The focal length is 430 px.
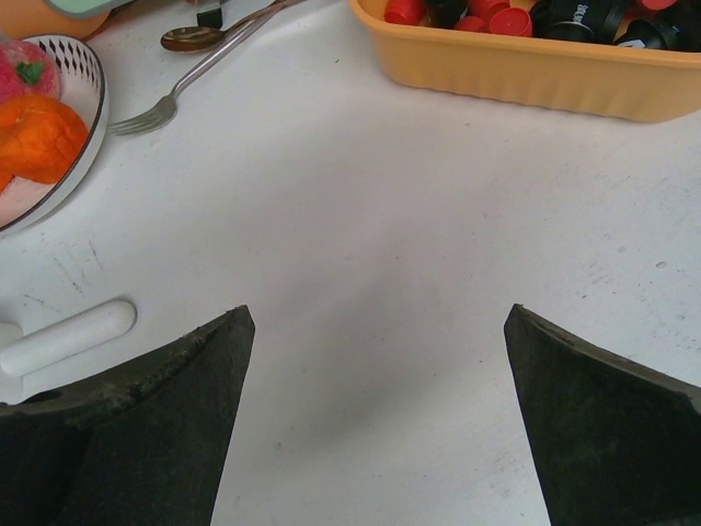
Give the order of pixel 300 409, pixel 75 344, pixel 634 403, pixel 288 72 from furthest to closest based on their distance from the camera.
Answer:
pixel 288 72
pixel 75 344
pixel 300 409
pixel 634 403

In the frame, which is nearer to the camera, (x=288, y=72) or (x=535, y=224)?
(x=535, y=224)

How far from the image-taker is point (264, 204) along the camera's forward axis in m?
0.312

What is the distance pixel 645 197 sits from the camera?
24.7 centimetres

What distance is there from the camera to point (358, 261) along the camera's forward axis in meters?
0.279

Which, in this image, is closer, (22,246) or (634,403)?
(634,403)

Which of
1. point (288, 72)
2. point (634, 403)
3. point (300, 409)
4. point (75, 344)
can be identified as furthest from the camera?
point (288, 72)

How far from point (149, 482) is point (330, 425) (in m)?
0.179

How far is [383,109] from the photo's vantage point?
314 mm

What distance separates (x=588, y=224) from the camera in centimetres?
25.0

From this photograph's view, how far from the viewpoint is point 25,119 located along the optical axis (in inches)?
12.68

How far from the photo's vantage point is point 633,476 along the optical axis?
7.9cm

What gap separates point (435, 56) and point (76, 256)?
310mm

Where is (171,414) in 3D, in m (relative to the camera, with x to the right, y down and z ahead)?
(-0.037, 0.031, 0.088)

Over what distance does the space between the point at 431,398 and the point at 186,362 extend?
17.4 centimetres

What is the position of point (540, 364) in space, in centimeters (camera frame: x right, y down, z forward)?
(5.2, 2.7, 11.6)

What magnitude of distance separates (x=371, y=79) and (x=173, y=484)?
30.7 centimetres

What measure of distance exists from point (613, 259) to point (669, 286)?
0.098 feet

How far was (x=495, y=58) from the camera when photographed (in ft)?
0.809

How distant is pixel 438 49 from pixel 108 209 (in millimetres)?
281

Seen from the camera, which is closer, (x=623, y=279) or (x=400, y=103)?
(x=623, y=279)

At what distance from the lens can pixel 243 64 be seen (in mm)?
365

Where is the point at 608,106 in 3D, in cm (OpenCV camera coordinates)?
(15.5, -9.5, 25.5)
